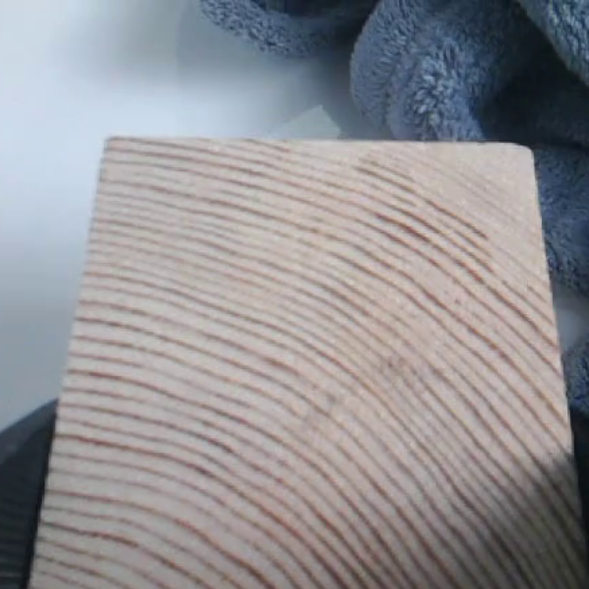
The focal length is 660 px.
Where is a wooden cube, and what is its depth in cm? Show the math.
Pixel: (305, 379)
Edges: (65, 378), (562, 378)
Size in the image = 562 − 65 = 497 px
Real size ≈ 6.9 cm
Depth = focal length × real size ÷ size in the image = 660 × 6.9 ÷ 497 = 9.2 cm
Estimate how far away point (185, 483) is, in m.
0.086
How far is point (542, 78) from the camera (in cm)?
17.4
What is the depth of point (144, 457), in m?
0.087
